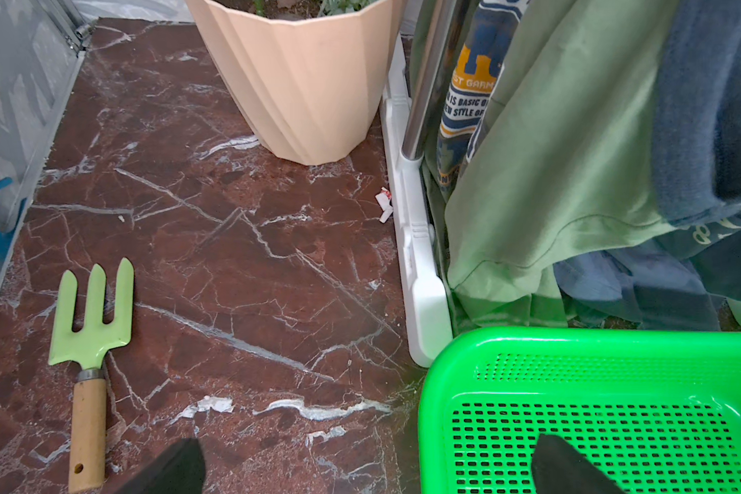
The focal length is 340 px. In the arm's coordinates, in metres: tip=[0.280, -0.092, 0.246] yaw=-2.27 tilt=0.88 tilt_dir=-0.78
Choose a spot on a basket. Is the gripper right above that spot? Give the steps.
Basket: pixel (717, 420)
Spot straight below the gripper: (342, 429)
Gap right in the image ≈ 0.369 m
Gap up in the image ≈ 0.004 m
Image right, in the arm's axes = (cos(yaw), sin(yaw)) = (cos(-2.27), sin(-2.27)) = (-0.644, -0.765)
Image up, in the arm's axes = (-sin(yaw), cos(yaw)) = (0.765, -0.644)
Move = gap right · image right + gap up · image up = 0.369 · (-0.644, -0.765) + 0.004 · (0.765, -0.644) = (-0.235, -0.285) m
Goal = tip + move = (0.280, -0.092) + (-0.235, -0.285) = (0.045, -0.377) m
Length of the move = √((-0.235)² + (-0.285)²) = 0.369 m
Lined up (within 0.02 m)? 0.369 ≥ 0.02, so no
